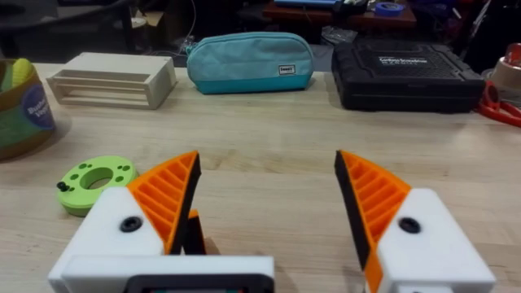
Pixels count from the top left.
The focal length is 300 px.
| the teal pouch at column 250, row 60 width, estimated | 10.6 centimeters |
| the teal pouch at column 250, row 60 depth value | 54.3 centimeters |
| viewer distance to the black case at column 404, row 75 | 49.2 centimeters |
